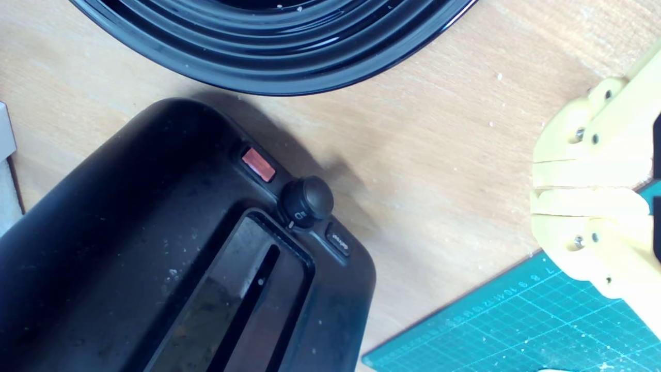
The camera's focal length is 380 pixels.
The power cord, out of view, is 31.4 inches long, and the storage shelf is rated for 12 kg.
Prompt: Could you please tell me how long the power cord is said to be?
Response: The power cord is said to be 31.4 inches long.

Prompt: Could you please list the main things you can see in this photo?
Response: I can see a black toaster, a round shiny black dish-like object, a green cutting mat and pale yellow gripper fingers on a wooden surface.

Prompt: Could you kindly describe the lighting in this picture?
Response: Bright, with some overexposed areas

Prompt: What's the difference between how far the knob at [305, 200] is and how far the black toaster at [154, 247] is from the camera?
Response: 0.065 metres behind.

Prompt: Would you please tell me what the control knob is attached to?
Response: The black toaster

